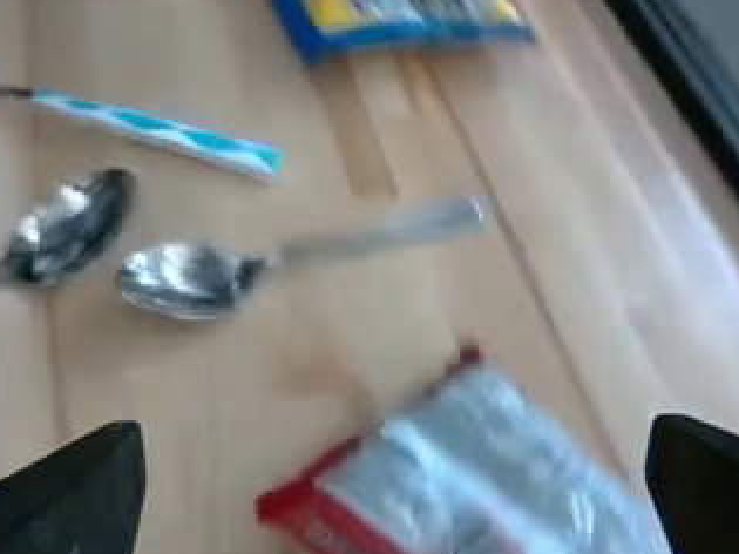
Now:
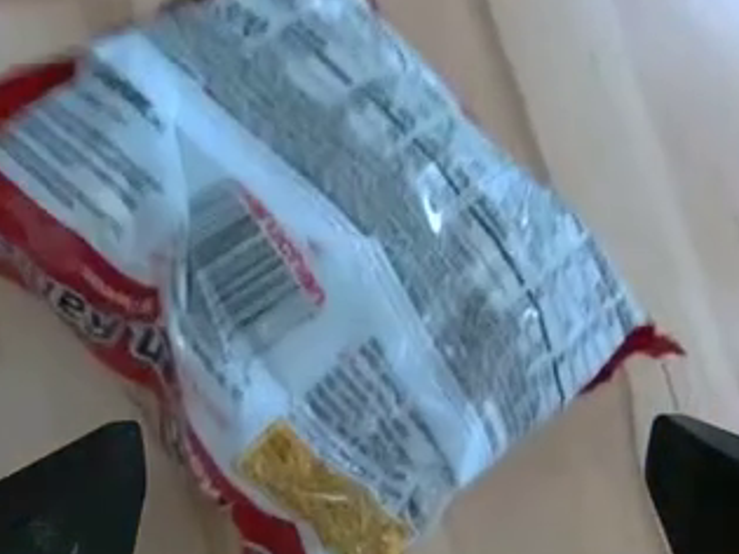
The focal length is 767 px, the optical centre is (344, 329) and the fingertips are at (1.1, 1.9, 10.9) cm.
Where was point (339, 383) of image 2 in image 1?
out of view
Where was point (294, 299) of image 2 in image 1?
out of view
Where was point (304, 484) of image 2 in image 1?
out of view
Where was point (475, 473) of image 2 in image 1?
out of view
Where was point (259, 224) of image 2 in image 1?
[491, 527]
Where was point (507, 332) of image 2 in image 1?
out of view
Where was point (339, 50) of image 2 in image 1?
[517, 426]
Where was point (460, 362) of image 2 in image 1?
out of view
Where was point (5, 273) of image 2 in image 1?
out of view
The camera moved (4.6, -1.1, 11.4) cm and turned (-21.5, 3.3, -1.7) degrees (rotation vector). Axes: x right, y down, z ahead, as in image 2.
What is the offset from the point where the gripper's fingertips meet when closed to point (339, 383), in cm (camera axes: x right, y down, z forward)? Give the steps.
Match in image 1: out of view, so can't triangulate
Depth ≈ 13.4 cm
Right of the camera = (x - centre x) · depth / focal length = (339 - 344) · 13.4 / 767 = -0.1 cm
Down from the camera = (y - centre y) · depth / focal length = (383 - 329) · 13.4 / 767 = 0.9 cm
From the fingertips = (right, down, depth) - fingertips = (-0.1, 0.9, 13.4) - (1.1, 1.9, 10.9) = (-1.2, -1.0, 2.5) cm
Between the fingers? no
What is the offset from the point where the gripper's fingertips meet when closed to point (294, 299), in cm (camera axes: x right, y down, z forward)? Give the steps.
Match in image 1: out of view, so can't triangulate
Depth ≈ 13.3 cm
Right of the camera = (x - centre x) · depth / focal length = (294 - 344) · 13.3 / 767 = -0.9 cm
Down from the camera = (y - centre y) · depth / focal length = (299 - 329) · 13.3 / 767 = -0.5 cm
From the fingertips = (right, down, depth) - fingertips = (-0.9, -0.5, 13.3) - (1.1, 1.9, 10.9) = (-2.0, -2.4, 2.4) cm
Between the fingers? no
